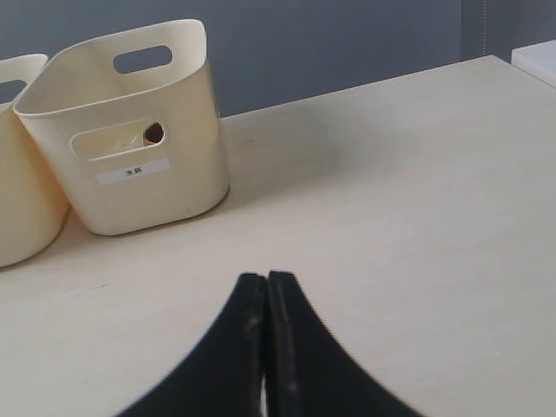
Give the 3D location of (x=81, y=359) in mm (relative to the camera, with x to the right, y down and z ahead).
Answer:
(-146, 111, 369)

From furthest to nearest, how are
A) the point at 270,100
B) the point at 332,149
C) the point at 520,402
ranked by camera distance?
1. the point at 270,100
2. the point at 332,149
3. the point at 520,402

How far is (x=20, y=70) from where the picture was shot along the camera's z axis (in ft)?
1.952

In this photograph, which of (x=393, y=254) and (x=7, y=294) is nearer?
(x=393, y=254)

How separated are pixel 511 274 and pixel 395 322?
9.4 centimetres

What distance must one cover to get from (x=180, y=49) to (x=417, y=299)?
1.392 ft

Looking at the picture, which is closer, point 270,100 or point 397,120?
point 397,120

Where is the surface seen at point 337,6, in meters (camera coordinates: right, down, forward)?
(0.112, -0.380, 0.900)

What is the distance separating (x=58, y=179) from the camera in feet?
1.481

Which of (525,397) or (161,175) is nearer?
(525,397)

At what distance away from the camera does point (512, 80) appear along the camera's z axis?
1.973 ft

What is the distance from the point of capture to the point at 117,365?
1.174 feet

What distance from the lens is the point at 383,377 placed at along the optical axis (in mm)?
313

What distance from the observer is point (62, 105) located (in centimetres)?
51.7

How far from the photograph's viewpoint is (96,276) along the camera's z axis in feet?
1.455

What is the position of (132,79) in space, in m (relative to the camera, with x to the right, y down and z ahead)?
(-0.187, -0.166, 0.618)

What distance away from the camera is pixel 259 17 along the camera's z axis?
35.28 inches

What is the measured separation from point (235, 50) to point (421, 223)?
63.3cm

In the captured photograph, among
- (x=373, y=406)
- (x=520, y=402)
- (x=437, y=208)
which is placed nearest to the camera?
(x=373, y=406)

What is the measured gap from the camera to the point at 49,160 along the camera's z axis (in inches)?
17.04

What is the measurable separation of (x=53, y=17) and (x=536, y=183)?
827mm

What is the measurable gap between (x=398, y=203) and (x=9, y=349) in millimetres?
347

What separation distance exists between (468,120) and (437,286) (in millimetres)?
258
